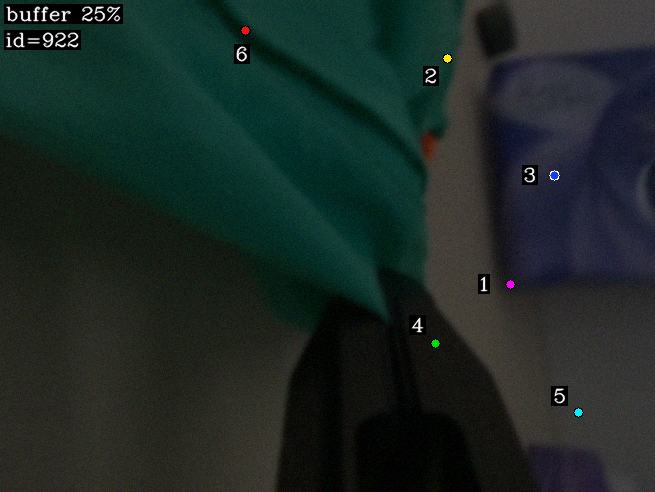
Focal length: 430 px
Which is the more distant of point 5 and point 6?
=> point 5
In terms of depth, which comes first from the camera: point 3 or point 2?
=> point 2
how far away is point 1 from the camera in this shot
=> about 43.9 cm
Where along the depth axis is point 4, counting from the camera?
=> about 6.9 cm
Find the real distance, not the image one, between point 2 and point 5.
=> about 59.0 cm
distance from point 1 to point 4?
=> about 40.8 cm
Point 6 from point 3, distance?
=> about 42.7 cm
